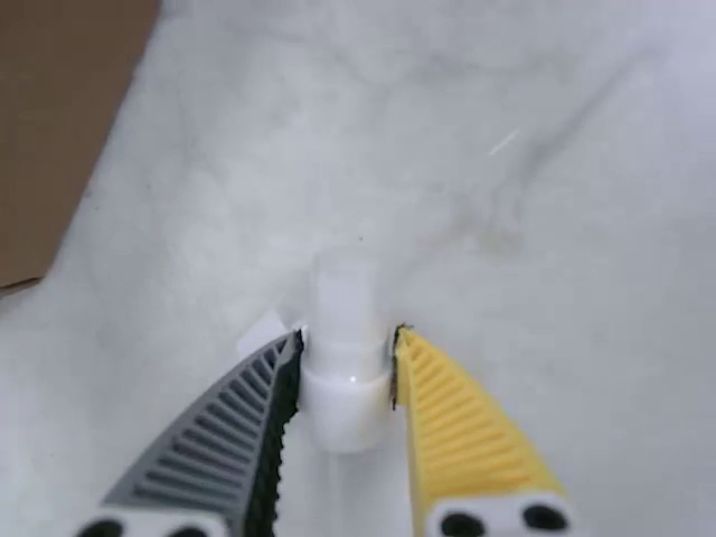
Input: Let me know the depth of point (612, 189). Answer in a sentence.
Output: The camera is separated from point (612, 189) by 0.131 metres.
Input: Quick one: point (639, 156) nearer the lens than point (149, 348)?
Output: Yes
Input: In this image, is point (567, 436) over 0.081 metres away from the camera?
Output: Yes
